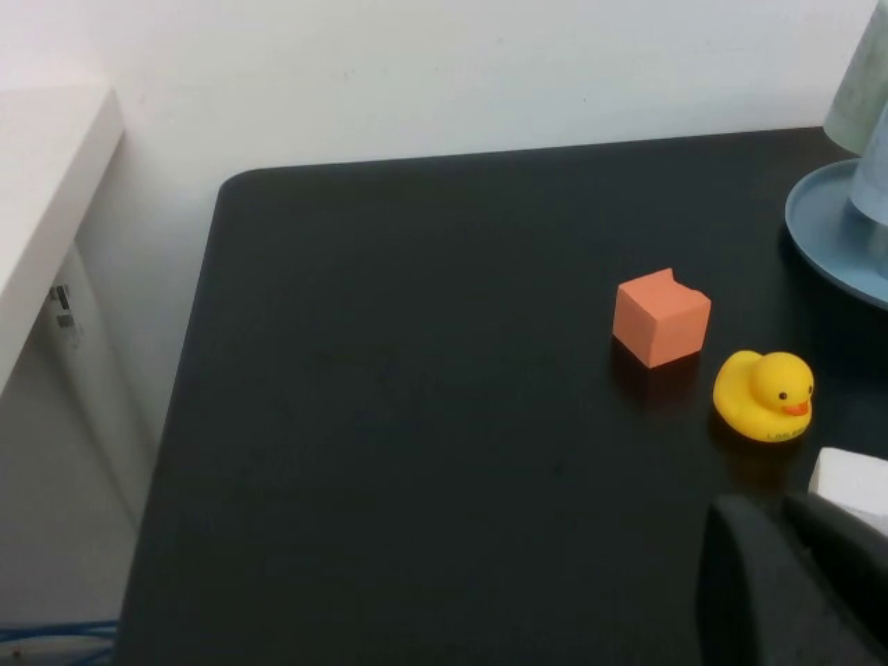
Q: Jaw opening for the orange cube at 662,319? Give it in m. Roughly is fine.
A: 0.06
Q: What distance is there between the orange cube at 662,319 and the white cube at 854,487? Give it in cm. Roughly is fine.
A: 13
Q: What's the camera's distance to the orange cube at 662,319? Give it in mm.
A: 486
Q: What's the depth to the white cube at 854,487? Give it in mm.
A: 411
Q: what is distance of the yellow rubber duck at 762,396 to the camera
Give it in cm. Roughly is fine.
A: 45
